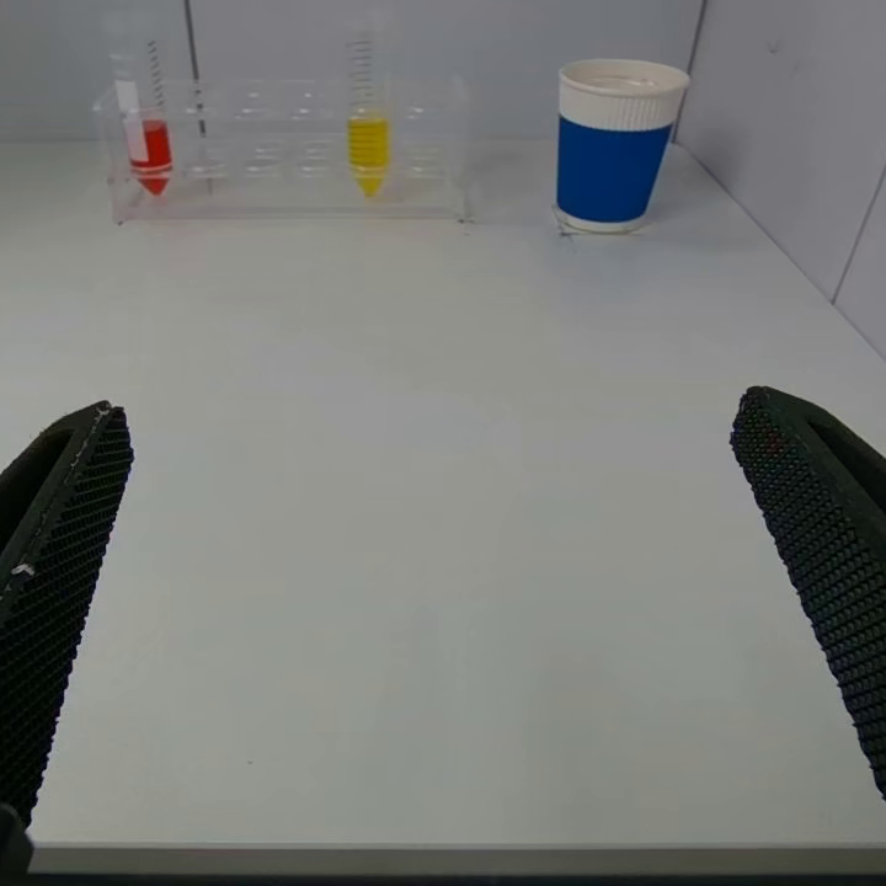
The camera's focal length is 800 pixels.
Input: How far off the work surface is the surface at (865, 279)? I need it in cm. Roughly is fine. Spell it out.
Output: Two centimetres
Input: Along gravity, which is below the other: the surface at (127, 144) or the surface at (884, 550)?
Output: The surface at (127, 144)
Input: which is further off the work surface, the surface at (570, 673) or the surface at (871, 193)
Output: The surface at (871, 193)
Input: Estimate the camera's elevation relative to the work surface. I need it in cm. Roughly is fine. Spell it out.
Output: Twenty-one centimetres
